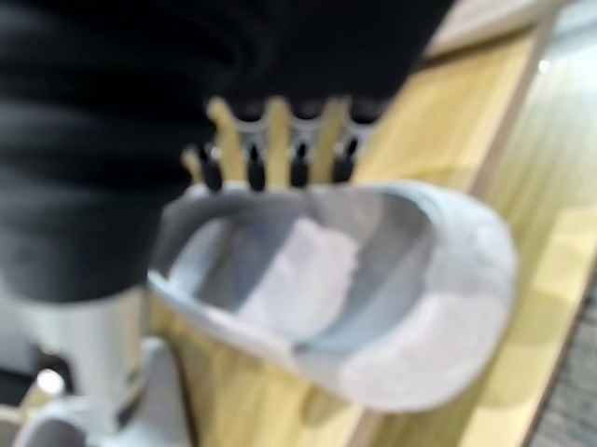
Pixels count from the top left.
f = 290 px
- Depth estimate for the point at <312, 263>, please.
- About 13.3 centimetres from the camera.
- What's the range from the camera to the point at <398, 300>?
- Approximately 10.1 centimetres.
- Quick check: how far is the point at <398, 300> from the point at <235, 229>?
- It's about 9.3 centimetres.
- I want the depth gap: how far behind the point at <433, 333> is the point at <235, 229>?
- by 7.3 centimetres
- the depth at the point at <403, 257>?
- The camera is 10.8 centimetres from the point at <403, 257>.
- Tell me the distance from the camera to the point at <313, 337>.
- Around 11.2 centimetres.
